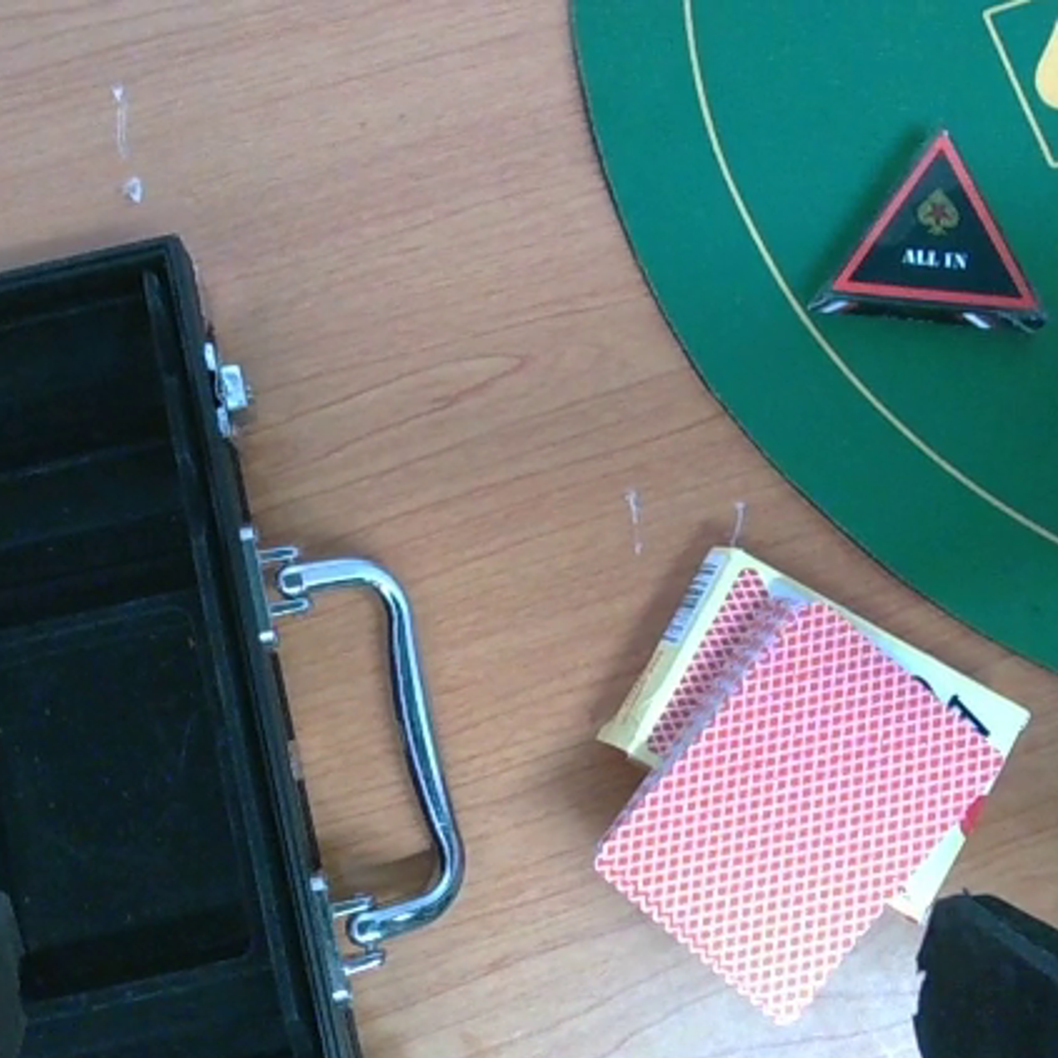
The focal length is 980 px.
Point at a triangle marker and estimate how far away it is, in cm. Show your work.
Pixel: (936, 261)
Edges: (876, 219), (1024, 329)
Size in pixels = sqrt((1024 - 876)^2 + (329 - 219)^2) = 184 px
Physical size ≈ 5.5 cm
Depth = focal length * physical size / size in pixels = 980 * 5.5 / 184 = 29.3 cm
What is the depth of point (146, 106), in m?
0.307
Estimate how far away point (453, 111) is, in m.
0.305
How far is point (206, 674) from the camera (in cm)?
25.4
